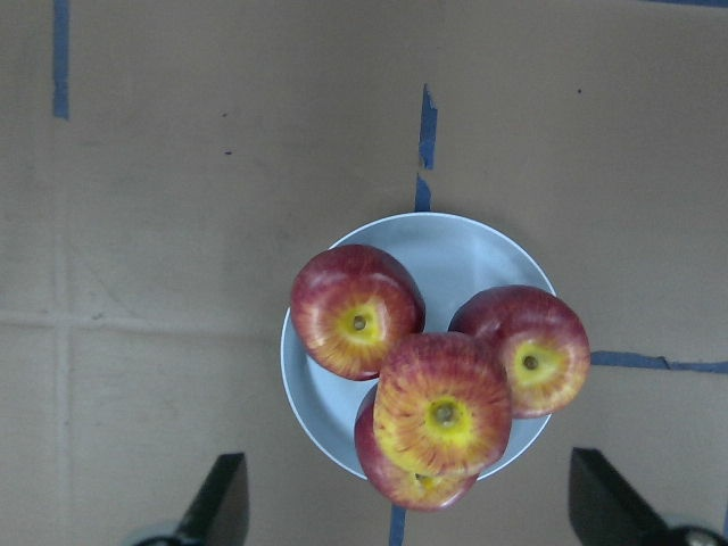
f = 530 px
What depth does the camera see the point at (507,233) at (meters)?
0.345m.
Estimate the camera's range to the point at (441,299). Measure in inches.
13.6in.
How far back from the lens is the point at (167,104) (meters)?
0.334m.
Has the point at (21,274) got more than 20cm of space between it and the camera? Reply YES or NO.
YES.
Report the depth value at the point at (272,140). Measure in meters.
0.337m.
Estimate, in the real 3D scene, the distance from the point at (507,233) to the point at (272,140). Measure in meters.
0.164m.
